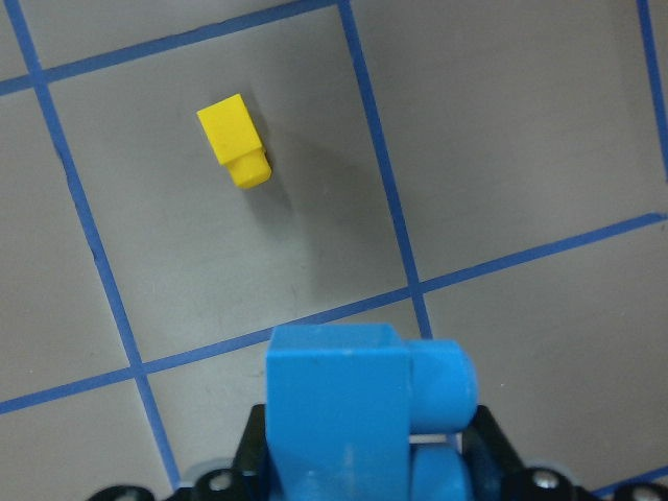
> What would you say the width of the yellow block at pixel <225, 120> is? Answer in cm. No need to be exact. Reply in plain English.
Measured across, the yellow block at pixel <225, 120> comes to 3 cm.
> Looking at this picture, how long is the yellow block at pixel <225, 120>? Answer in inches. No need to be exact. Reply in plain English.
The longest visible dimension of the yellow block at pixel <225, 120> is 2 in.
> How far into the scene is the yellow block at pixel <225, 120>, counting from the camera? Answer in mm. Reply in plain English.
The camera is separated from the yellow block at pixel <225, 120> by 321 mm.
